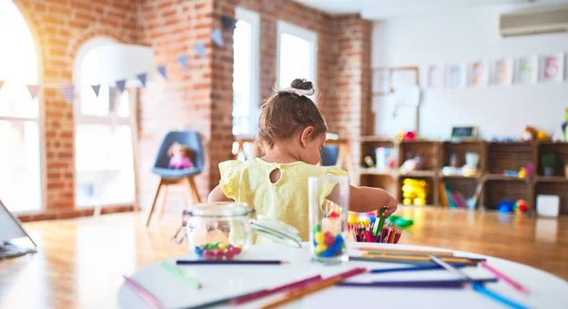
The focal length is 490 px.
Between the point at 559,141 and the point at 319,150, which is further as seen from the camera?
the point at 559,141

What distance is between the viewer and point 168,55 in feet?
15.2

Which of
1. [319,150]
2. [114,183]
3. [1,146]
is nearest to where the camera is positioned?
[319,150]

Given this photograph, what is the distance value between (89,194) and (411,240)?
2933mm

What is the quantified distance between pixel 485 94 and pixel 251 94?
102 inches

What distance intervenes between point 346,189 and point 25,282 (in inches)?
77.6

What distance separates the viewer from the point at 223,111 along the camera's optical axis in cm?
446

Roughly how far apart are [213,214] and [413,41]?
546 centimetres

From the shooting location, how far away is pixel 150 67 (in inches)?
159

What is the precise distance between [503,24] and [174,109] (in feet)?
11.6

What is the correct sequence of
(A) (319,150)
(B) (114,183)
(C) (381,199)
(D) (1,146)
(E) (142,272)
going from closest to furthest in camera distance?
1. (E) (142,272)
2. (C) (381,199)
3. (A) (319,150)
4. (D) (1,146)
5. (B) (114,183)

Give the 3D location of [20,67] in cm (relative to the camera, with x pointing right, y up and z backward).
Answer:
(-215, 71, -399)

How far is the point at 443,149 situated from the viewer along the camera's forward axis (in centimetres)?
565

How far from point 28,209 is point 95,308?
8.48ft

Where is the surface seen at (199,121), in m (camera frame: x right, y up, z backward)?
(-0.76, 0.30, -4.38)

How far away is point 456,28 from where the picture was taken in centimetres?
557

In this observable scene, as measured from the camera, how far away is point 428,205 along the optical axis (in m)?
5.55

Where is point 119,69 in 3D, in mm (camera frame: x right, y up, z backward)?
(-1307, 678, -3889)

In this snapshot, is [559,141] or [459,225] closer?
[459,225]

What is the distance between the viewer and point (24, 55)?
4.00m

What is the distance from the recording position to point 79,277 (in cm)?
232

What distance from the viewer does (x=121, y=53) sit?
3875mm

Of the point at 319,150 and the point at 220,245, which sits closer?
the point at 220,245
